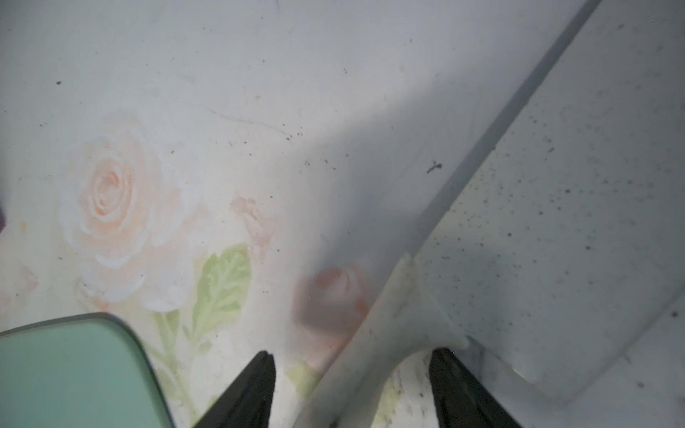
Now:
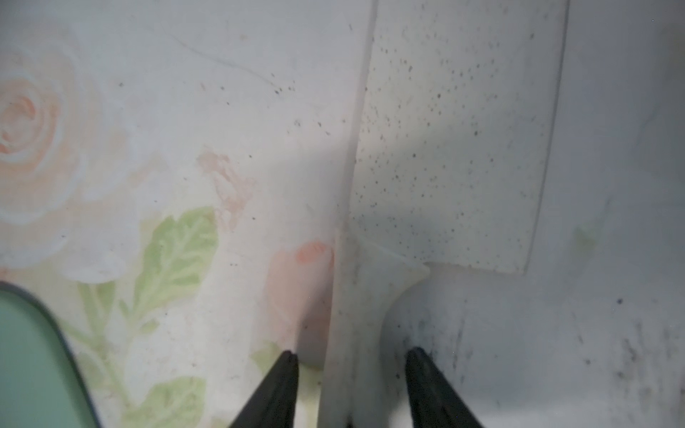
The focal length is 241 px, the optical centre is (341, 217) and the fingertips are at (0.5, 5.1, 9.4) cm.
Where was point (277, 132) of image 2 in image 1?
[291, 173]
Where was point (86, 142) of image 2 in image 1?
[152, 200]
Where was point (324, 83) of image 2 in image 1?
[327, 124]
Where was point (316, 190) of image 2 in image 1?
[329, 221]
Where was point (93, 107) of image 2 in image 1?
[155, 172]
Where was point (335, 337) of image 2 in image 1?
[355, 348]
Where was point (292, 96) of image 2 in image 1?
[301, 140]
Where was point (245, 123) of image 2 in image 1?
[265, 169]
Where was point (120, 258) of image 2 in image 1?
[180, 290]
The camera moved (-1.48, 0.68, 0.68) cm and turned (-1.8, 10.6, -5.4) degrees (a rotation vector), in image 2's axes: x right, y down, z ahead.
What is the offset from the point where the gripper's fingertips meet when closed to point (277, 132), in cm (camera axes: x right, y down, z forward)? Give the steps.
Same point in image 1: (291, 173)
Lens distortion: small
Corrected for the turn = (291, 173) rotated by (1.8, -10.6, 5.4) degrees = (247, 155)
Parallax in x = 247 - 277 = -30 px
Pixels from centre = 247 - 341 = -94 px
Depth = (focal length · move right - pixels from centre · move ahead) / parallax = (241 · (-1.48) - (-94) · 0.68) / (-30) = (-356.68 - (-63.92)) / (-30) = -292.76 / (-30) = 9.8 cm
Right of the camera ≈ -2.6 cm
Down from the camera ≈ -3.2 cm
From the fingertips = (right, down, depth) - fingertips = (-2.6, -3.2, 9.8) - (0.5, 5.1, 9.4) = (-3.1, -8.3, 0.4) cm
Between the fingers? no
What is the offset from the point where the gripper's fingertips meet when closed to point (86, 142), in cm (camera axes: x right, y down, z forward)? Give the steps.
Same point in image 1: (152, 200)
Lens distortion: small, but non-square pixels can throw off triangulation
Depth by eye ≈ 10.4 cm
Right of the camera ≈ -11.1 cm
Down from the camera ≈ -3.0 cm
From the fingertips = (right, down, depth) - fingertips = (-11.1, -3.0, 10.4) - (0.5, 5.1, 9.4) = (-11.6, -8.1, 1.0) cm
Between the fingers? no
